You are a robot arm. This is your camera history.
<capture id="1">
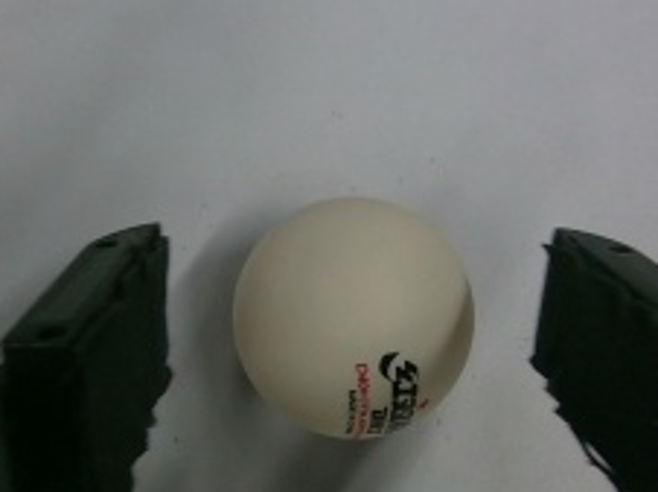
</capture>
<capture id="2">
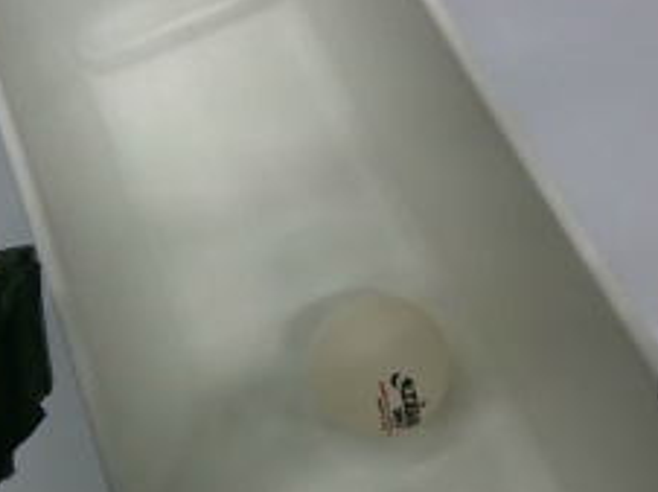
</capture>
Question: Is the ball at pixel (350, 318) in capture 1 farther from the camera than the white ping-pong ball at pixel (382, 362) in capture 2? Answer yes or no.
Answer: no

